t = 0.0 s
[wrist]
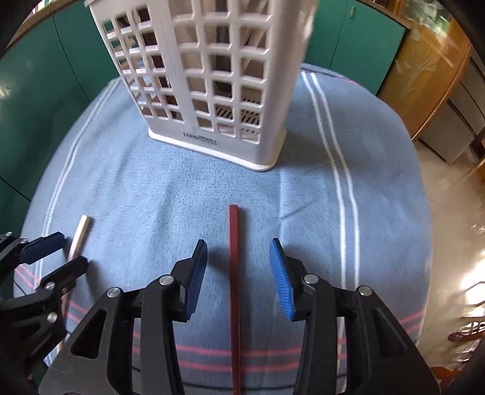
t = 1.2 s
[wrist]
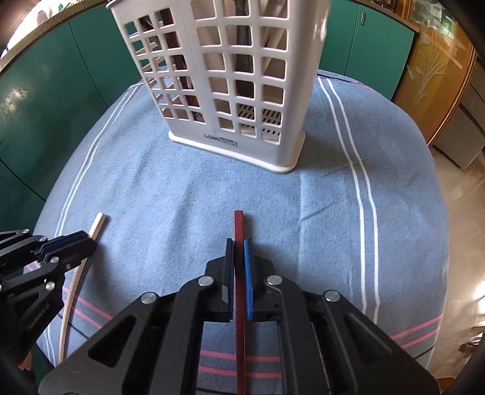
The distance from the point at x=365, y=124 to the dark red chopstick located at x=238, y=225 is 18.6 centimeters.
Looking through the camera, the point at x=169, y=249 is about 12.9 centimeters away.
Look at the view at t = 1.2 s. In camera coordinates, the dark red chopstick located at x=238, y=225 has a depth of 13.3 centimeters.
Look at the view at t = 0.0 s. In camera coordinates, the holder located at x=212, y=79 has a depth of 8.8 centimeters.
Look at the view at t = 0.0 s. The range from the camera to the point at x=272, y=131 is 11.4 centimeters.
